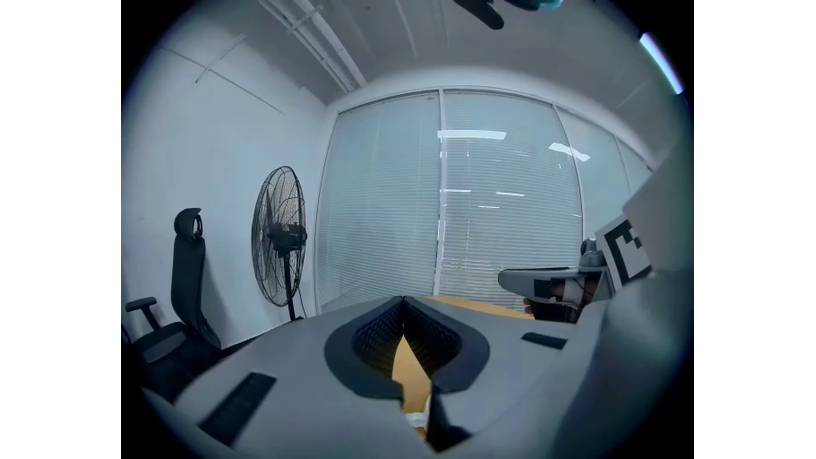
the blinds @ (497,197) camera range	77.6 centimetres
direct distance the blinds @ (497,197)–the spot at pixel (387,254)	84.6 centimetres
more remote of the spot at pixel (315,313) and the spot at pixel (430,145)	the spot at pixel (315,313)
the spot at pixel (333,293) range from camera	107.4 centimetres
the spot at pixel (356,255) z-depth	102.0 centimetres
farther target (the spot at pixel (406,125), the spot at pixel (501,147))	the spot at pixel (406,125)
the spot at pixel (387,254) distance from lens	95.1 centimetres
